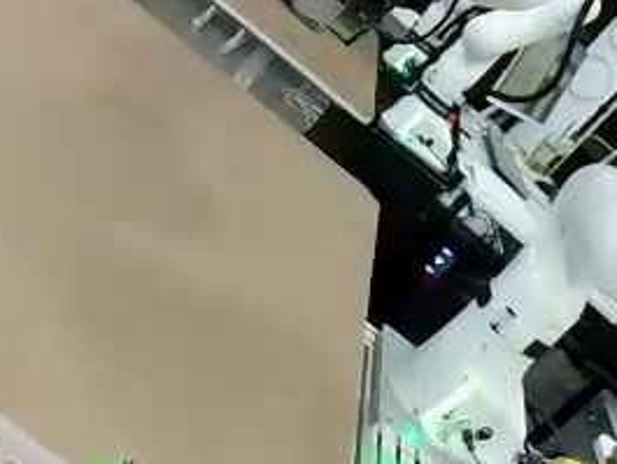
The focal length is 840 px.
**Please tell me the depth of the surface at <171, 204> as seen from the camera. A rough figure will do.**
0.75 meters, roughly.

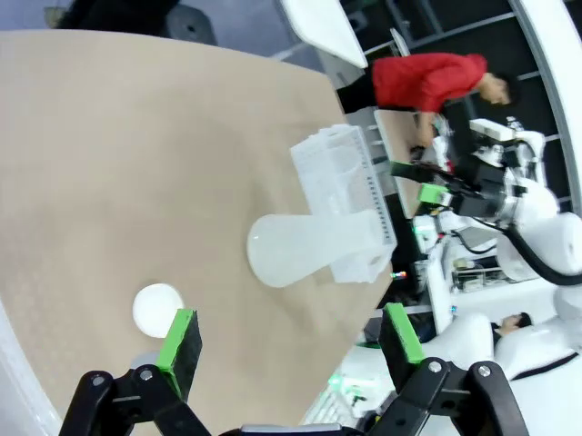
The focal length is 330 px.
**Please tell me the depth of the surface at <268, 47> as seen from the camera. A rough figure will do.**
2.32 meters, roughly.

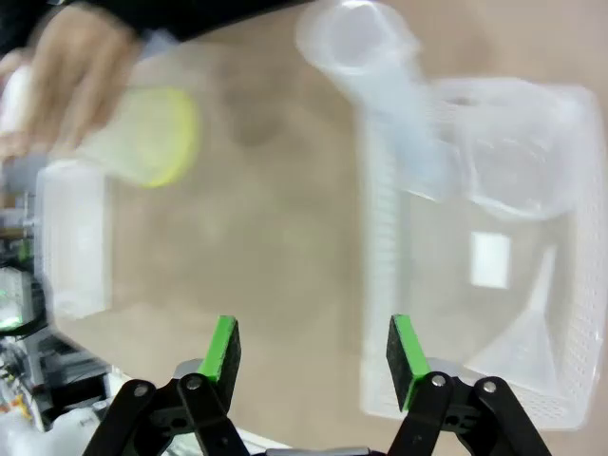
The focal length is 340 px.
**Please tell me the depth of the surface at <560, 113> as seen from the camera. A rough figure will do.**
0.27 meters, roughly.

